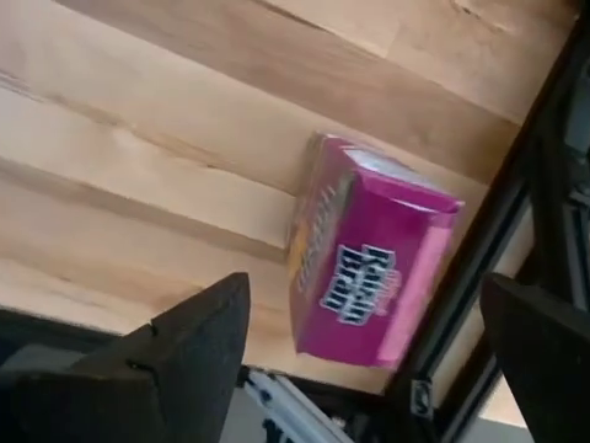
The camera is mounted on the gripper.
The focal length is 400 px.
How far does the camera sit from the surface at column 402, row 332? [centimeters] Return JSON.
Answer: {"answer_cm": 14.7}
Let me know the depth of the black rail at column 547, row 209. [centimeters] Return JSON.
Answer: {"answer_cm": 20.4}
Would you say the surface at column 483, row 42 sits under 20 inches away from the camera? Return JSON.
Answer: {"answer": true}
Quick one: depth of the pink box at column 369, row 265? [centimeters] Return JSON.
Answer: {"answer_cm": 13.7}
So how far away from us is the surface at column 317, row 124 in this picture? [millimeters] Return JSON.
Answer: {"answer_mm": 240}
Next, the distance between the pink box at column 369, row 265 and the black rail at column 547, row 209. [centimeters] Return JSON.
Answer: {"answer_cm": 13.2}
